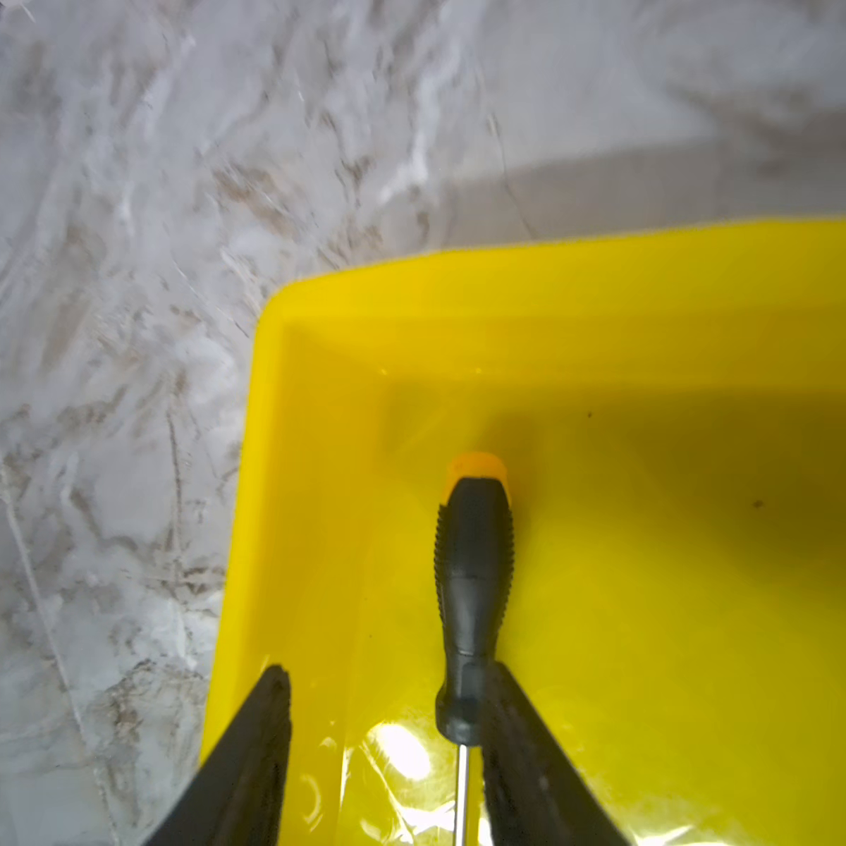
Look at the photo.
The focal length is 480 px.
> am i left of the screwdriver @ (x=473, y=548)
yes
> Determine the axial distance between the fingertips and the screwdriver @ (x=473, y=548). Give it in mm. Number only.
48
